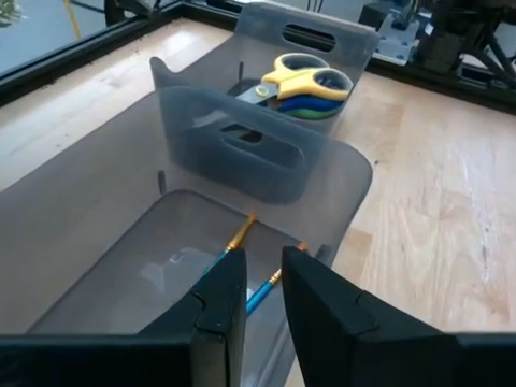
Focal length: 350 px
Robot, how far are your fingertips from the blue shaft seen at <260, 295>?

Roughly 11.2 cm.

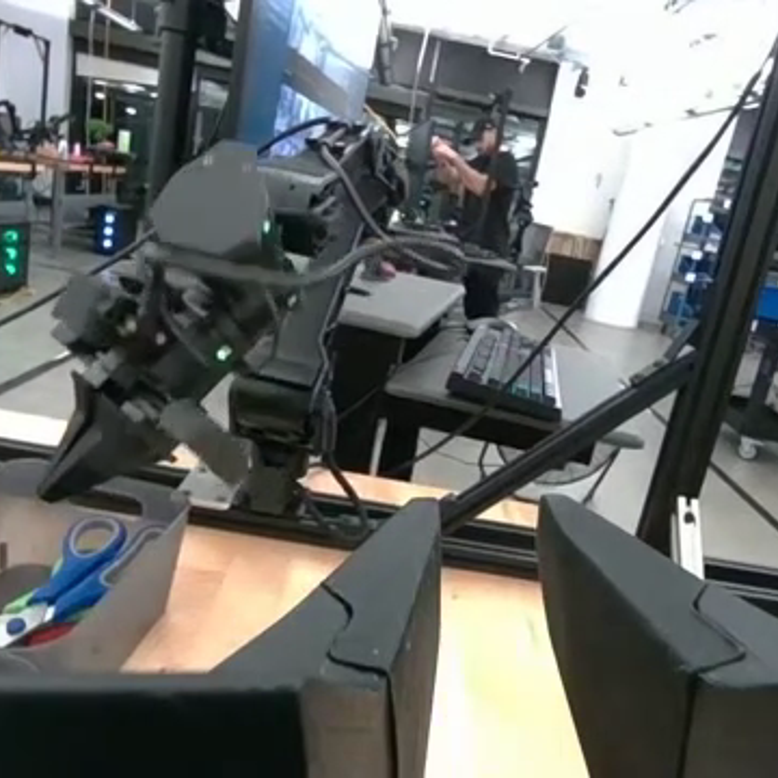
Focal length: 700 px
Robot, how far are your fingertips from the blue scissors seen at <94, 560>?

Roughly 42.6 cm.

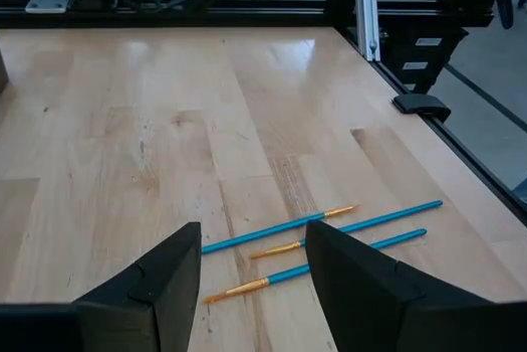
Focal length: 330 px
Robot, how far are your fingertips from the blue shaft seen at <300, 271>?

Roughly 11.9 cm.

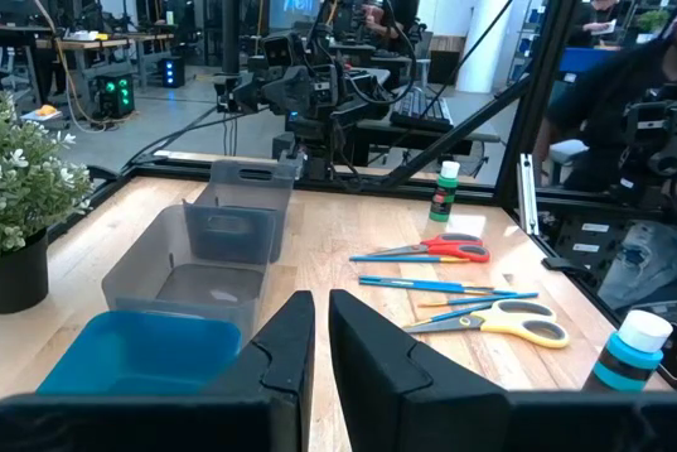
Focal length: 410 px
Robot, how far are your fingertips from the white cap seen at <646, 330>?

Roughly 34.1 cm.

